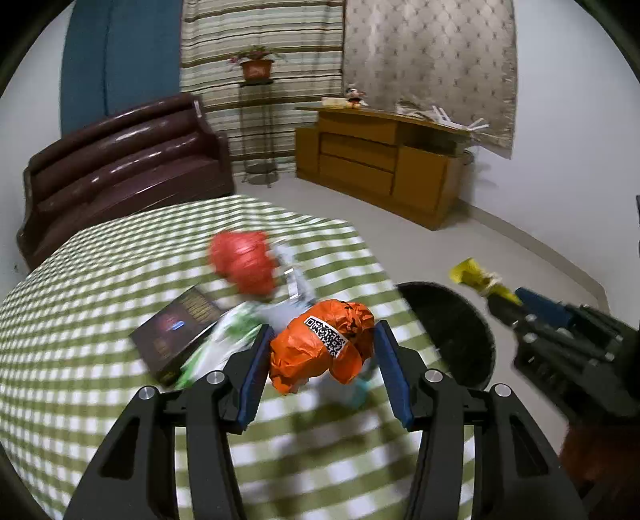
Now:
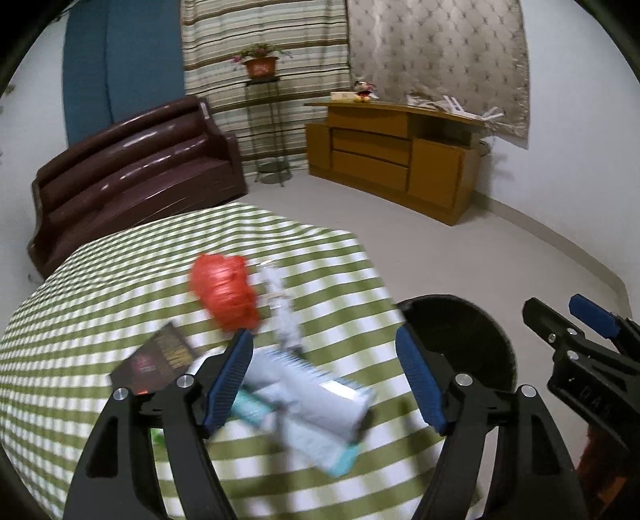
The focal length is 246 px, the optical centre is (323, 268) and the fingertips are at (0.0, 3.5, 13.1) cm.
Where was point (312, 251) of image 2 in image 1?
[316, 234]
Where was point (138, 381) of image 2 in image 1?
[163, 338]
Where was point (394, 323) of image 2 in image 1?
[390, 290]
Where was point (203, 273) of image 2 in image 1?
[225, 246]
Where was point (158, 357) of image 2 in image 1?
[184, 315]
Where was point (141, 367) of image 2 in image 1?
[166, 326]
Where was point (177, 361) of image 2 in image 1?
[204, 317]
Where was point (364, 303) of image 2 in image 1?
[364, 274]
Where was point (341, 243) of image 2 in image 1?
[341, 229]
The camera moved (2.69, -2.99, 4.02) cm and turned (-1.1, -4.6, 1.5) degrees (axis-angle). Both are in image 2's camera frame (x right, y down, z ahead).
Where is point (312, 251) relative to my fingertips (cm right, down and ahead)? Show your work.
In image 1: (316, 234)
Lens distortion: small
With the camera's turn undone = (316, 234) rotated by (1.1, 4.6, -1.5) degrees = (335, 229)
Parallax in x = 335 - 312 = 23 px
Pixels from centre = 335 - 323 = 12 px
Depth = (focal length × move right - pixels from centre × move ahead) / parallax = (246 × 2.69 - 12 × 4.02) / 23 = (661.74 - 48.24) / 23 = 613.5 / 23 = 26.7 cm
Right of the camera = (x - centre x) × depth / focal length = (312 - 323) × 26.7 / 246 = -1.2 cm
Down from the camera = (y - centre y) × depth / focal length = (251 - 268) × 26.7 / 246 = -1.8 cm
Offset = (right, down, depth) - fingertips = (-1.2, -1.8, 26.7) - (0.0, 3.5, 13.1) = (-1.2, -5.3, 13.6) cm
If I closed now, would that point be between the fingertips? no
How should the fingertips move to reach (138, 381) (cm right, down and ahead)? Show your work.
In image 1: (163, 338)
Lens distortion: too large to triangulate
Depth by eye ≈ 13.1 cm
Right of the camera ≈ -14.0 cm
Down from the camera ≈ 8.6 cm
Offset = (right, down, depth) - fingertips = (-14.0, 8.6, 13.1) - (0.0, 3.5, 13.1) = (-14.0, 5.1, 0.0) cm
If I closed now, would that point be between the fingertips? no
